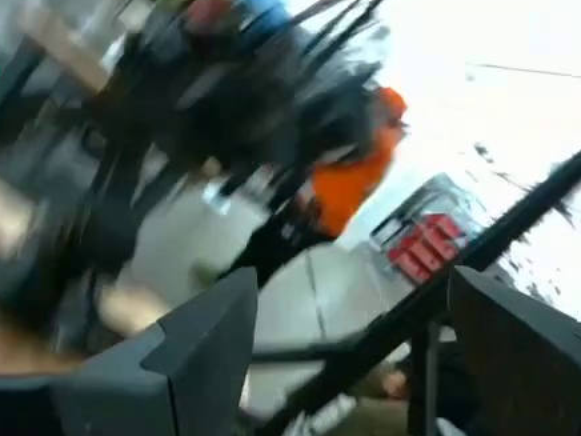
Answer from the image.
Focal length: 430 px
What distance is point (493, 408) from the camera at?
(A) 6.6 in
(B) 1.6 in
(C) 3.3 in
(C)
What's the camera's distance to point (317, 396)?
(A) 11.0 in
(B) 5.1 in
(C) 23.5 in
(C)
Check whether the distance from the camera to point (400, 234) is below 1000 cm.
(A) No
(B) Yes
(B)
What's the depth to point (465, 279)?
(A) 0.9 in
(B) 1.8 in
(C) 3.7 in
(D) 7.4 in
(C)
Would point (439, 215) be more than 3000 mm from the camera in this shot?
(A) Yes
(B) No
(A)
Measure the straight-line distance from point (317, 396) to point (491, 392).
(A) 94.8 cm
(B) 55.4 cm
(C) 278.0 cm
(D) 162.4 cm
(B)
